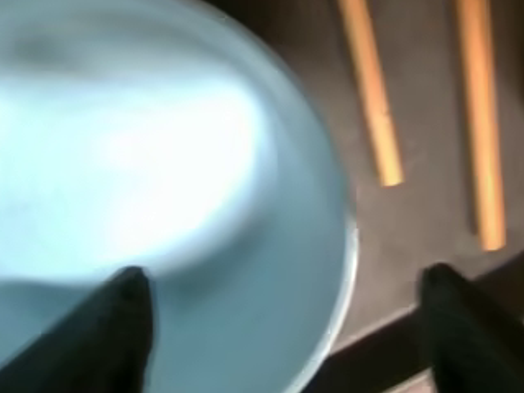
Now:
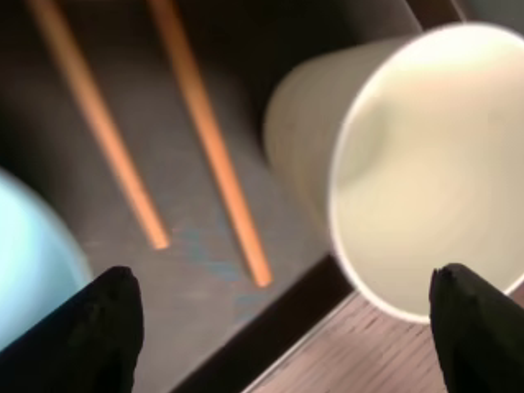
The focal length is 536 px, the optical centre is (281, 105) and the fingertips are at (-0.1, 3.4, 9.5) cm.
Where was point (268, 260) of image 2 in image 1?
[506, 223]
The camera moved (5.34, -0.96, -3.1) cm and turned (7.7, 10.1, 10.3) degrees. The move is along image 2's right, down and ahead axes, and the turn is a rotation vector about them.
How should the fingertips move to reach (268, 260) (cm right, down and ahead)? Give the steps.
Same point in image 1: (506, 223)
Lens distortion: small
Without the rotation = (506, 223) rotated by (-7.7, -10.1, -10.3) degrees = (430, 258)
Disparity in x = 430 - 268 = 162 px
Pixels from centre = 430 - 281 = 149 px
Depth = (focal length × move right - pixels from centre × move ahead) / disparity = (536 × 5.34 - 149 × (-3.1)) / 162 = (2862.24 - (-461.9)) / 162 = 3324.14 / 162 = 20.5 cm
Right of the camera = (x - centre x) × depth / focal length = (268 - 281) × 20.5 / 536 = -0.5 cm
Down from the camera = (y - centre y) × depth / focal length = (260 - 105) × 20.5 / 536 = 5.9 cm
From the fingertips = (right, down, depth) - fingertips = (-0.5, 5.9, 20.5) - (-0.1, 3.4, 9.5) = (-0.4, 2.5, 11.0) cm
Between the fingers? no
